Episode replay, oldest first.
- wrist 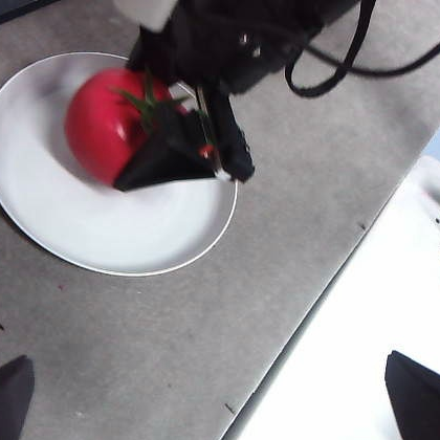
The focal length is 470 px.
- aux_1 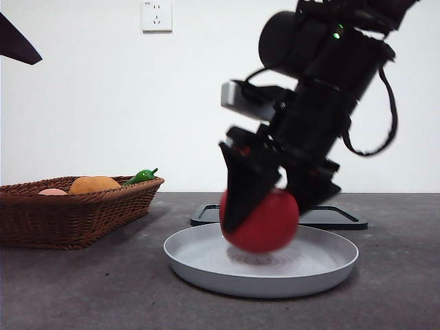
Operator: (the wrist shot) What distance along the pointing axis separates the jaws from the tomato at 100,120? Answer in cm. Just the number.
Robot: 20.9
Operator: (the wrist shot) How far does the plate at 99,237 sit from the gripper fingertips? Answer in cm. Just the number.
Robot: 23.1
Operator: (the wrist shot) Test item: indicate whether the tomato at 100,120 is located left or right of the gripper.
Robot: left
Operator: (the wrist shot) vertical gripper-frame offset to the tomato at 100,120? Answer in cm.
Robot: up: 4.3
